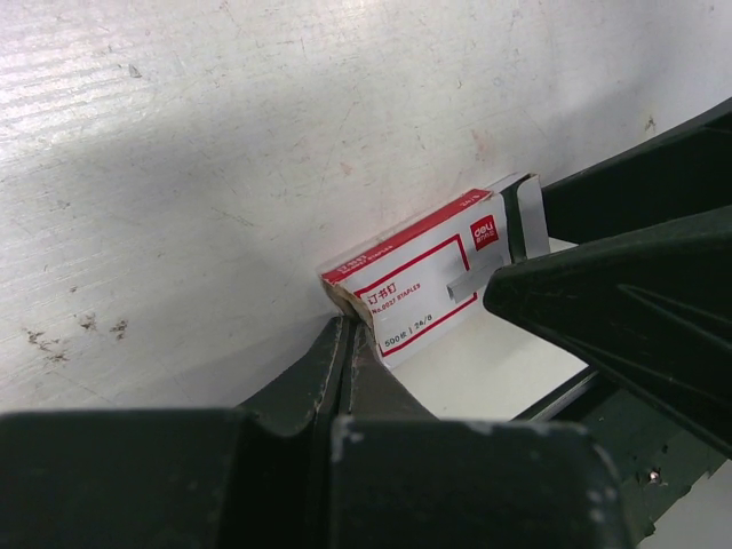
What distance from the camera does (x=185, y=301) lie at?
12.7 cm

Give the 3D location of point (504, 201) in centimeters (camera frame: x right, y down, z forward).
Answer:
(5.0, -2.8, 15.9)

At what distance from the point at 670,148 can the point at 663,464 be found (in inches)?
9.16

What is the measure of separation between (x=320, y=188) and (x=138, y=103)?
0.173 feet

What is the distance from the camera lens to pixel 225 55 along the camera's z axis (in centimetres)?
11.7

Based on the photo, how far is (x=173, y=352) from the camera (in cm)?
12.8

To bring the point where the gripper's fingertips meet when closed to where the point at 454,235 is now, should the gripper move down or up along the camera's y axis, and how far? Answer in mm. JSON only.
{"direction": "up", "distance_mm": 32}

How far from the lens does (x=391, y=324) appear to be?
14.7 cm

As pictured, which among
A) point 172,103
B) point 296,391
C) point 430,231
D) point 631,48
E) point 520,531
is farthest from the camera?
point 631,48

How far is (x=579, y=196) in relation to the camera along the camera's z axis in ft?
0.534

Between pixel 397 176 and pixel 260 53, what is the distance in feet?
0.182

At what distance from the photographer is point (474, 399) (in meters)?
0.192

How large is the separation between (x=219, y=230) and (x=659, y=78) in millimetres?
202

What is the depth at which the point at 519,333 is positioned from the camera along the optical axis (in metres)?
0.195

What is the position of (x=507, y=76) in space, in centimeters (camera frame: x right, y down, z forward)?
(5.1, -7.3, 16.0)

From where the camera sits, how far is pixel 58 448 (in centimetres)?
3.2

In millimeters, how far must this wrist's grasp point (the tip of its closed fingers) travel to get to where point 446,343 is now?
47

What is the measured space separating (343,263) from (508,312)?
0.053 meters

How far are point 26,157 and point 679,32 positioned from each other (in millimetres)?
252

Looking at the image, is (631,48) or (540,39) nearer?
(540,39)

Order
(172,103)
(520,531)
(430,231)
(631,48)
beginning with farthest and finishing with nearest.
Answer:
(631,48), (430,231), (172,103), (520,531)

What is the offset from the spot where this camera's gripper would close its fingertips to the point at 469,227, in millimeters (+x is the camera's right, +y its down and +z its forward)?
(41, -35, 4)

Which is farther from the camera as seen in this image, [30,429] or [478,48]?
[478,48]

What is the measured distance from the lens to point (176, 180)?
0.118 meters

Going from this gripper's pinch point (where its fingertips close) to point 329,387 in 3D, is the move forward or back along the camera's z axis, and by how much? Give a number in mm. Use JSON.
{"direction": "back", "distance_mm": 59}

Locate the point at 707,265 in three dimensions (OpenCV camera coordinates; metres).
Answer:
(0.073, -0.003, 0.095)

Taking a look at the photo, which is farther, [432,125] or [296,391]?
[432,125]
